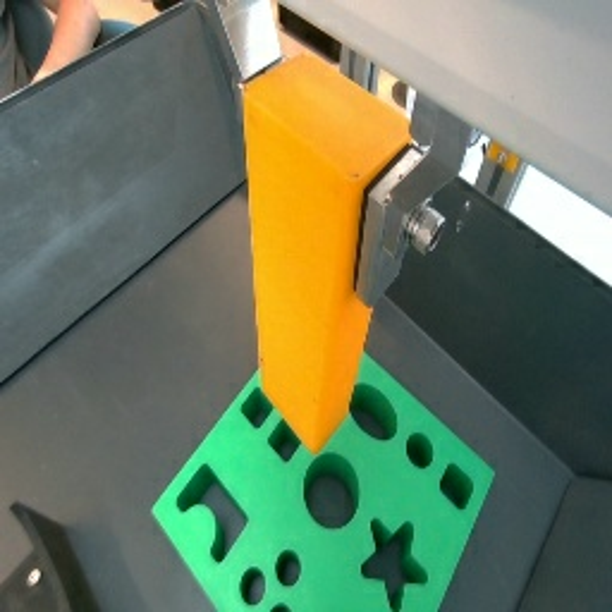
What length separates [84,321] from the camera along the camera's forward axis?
1.630ft

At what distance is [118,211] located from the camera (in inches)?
20.51

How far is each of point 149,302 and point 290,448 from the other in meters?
0.249

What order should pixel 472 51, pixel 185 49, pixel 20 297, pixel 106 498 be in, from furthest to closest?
pixel 185 49
pixel 20 297
pixel 106 498
pixel 472 51

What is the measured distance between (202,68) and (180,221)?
179 mm

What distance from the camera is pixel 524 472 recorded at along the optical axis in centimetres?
39.9

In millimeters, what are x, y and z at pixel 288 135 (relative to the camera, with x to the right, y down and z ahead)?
(-3, -39, 115)

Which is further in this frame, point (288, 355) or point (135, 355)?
point (135, 355)

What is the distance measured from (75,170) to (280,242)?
468 millimetres

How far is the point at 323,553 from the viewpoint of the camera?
322 mm

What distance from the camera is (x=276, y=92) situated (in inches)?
4.85

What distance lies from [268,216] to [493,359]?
367 millimetres

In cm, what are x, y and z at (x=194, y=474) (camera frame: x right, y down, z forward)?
(-10.0, 12.1, 35.5)

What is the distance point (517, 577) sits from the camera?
0.357 metres

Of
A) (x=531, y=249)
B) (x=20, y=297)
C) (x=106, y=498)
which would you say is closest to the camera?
(x=531, y=249)

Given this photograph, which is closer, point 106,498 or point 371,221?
point 371,221

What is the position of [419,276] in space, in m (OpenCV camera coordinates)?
(0.147, -0.027, 0.454)

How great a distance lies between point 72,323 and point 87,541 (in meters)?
0.220

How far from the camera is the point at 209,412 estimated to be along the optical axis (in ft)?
1.428

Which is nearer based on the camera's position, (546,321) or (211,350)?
(546,321)

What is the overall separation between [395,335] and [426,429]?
0.122 metres

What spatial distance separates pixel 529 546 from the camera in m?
0.369

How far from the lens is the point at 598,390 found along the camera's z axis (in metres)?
0.350
